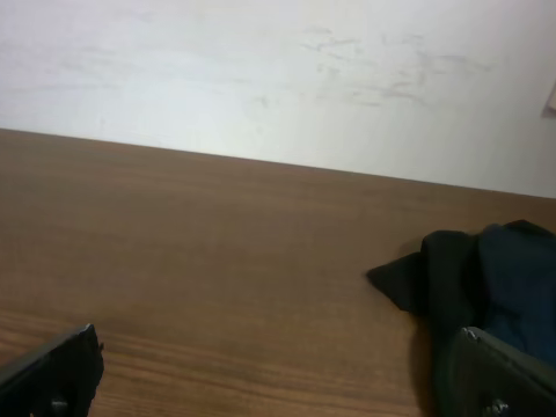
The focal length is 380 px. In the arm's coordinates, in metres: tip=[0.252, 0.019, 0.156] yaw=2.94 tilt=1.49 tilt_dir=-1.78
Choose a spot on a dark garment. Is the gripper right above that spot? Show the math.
Dark garment: pixel (546, 289)
Going straight down, the gripper lands: below the image
Gap right in the image ≈ 0.230 m
Gap up in the image ≈ 0.167 m
Image right, in the arm's axes = (cos(yaw), sin(yaw)) = (cos(2.94), sin(2.94)) = (-0.980, 0.200)
Image up, in the arm's axes = (-sin(yaw), cos(yaw)) = (-0.200, -0.980)
Move = gap right · image right + gap up · image up = 0.230 · (-0.980, 0.200) + 0.167 · (-0.200, -0.980) = (-0.259, -0.118) m
Goal = tip + move = (0.252, 0.019) + (-0.259, -0.118) = (-0.007, -0.099) m
Distance to move = √((-0.259)² + (-0.118)²) = 0.285 m
Lined up (within 0.02 m)? 0.285 ≥ 0.02, so no
